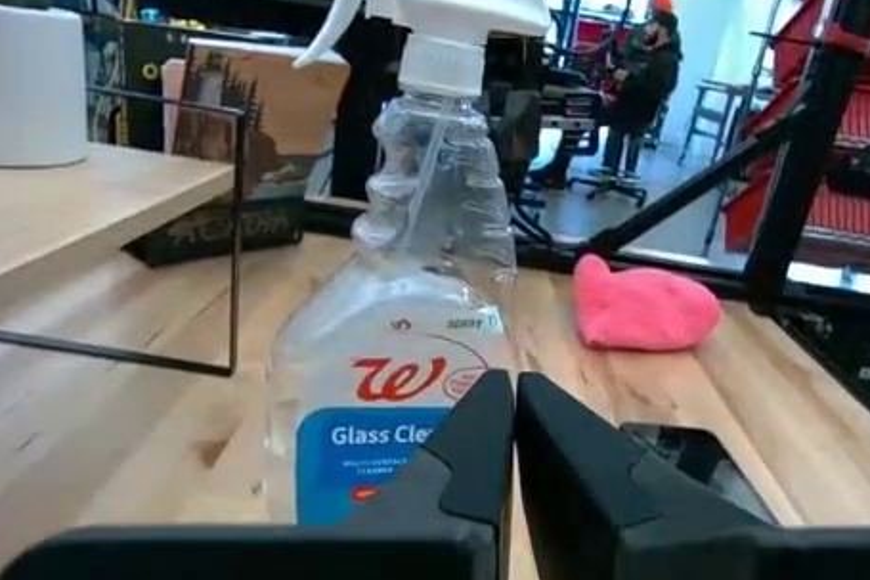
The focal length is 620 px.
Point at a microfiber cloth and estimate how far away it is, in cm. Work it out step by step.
Location: (645, 309)
Edges: (576, 300), (719, 309)
Size in the image = sqrt((719 - 576)^2 + (309 - 300)^2) = 143 px
Real size: about 14.9 cm
Distance from the camera = focal length * real size / size in the image = 620 * 14.9 / 143 = 64.6 cm
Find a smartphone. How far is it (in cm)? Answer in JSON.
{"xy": [689, 448], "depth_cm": 44.6}
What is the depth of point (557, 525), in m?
0.078
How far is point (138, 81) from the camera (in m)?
0.572
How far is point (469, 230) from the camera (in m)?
0.252
